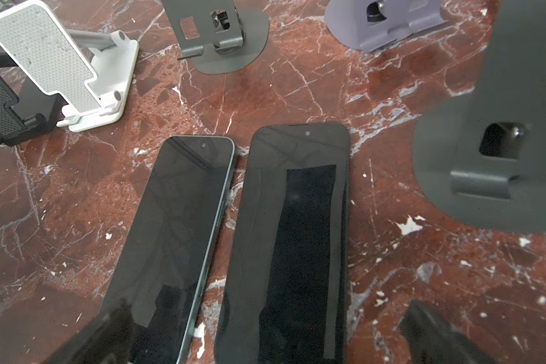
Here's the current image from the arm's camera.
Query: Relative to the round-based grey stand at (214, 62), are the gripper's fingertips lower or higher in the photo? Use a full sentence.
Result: The gripper's fingertips are lower in the photo.
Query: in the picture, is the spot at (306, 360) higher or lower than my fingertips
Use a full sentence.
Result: The spot at (306, 360) is lower in the picture.
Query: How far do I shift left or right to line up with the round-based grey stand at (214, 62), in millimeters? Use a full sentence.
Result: To line the gripper up with the round-based grey stand at (214, 62), it needs to move 46 millimeters left.
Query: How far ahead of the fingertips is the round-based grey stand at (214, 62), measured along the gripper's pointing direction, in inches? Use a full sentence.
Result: The approach-axis offset between the TCP and the round-based grey stand at (214, 62) is 8.7 inches.
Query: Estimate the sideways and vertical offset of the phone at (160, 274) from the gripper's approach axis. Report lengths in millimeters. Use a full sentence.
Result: To line the gripper up with the phone at (160, 274) in its own frame, it should move 68 millimeters left and 62 millimeters down.
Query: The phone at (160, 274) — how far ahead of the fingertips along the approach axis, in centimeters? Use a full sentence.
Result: In the gripper's forward direction, the gap from the tips to the phone at (160, 274) measures 7.1 centimeters.
